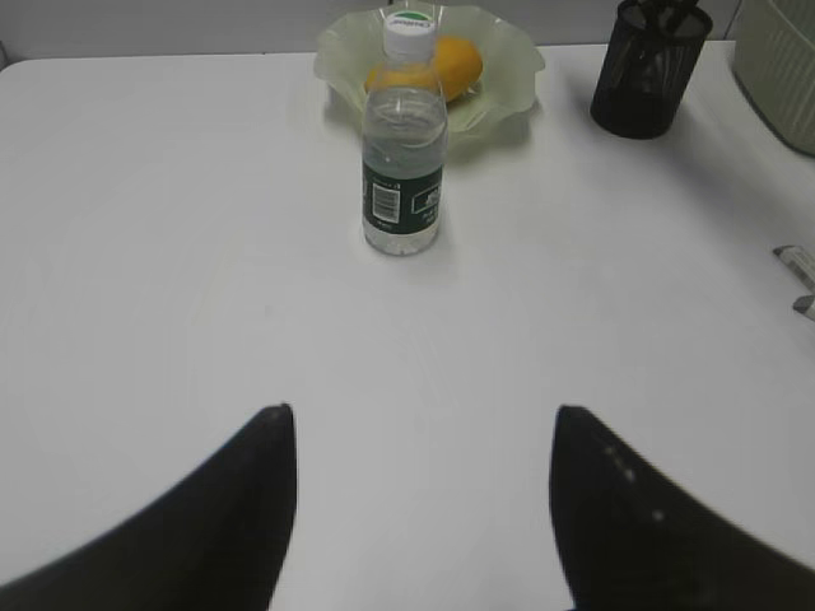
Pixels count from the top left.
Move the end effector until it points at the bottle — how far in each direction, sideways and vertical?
Translate 0.6 cm left and 3.7 cm up.
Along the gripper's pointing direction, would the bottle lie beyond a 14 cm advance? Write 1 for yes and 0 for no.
1
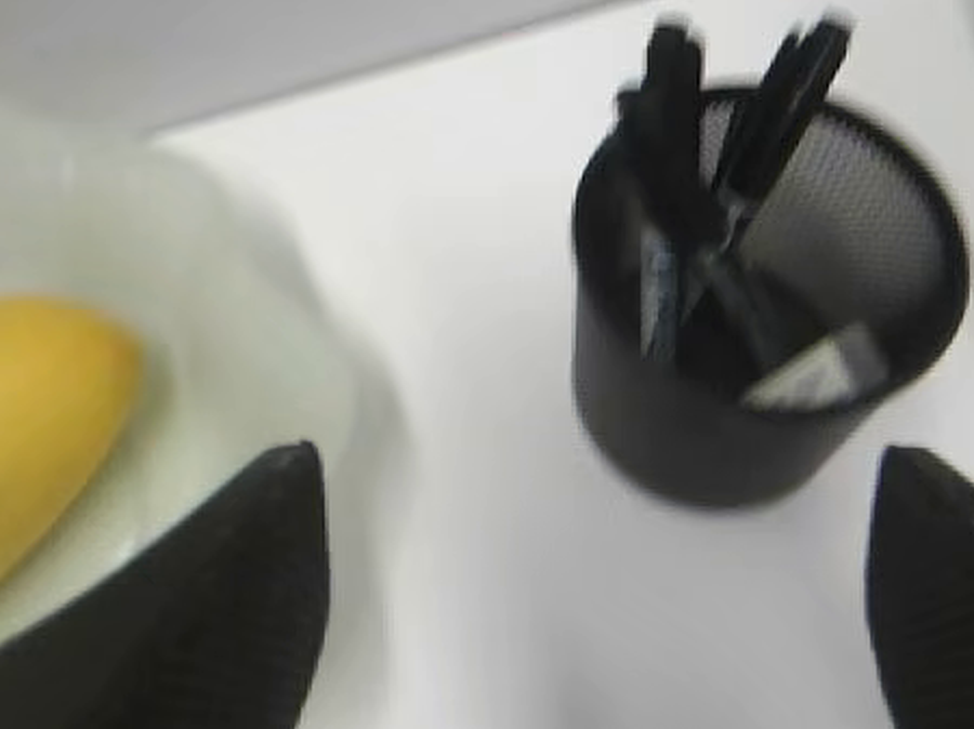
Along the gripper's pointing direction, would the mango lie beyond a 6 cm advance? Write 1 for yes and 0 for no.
1
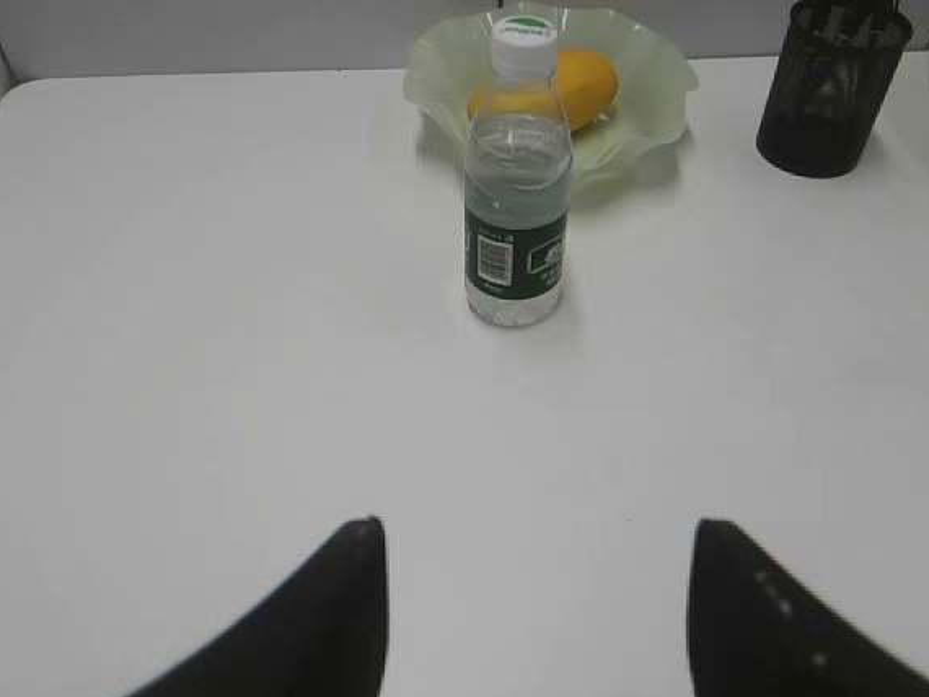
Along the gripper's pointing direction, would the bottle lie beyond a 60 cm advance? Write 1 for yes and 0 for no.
0
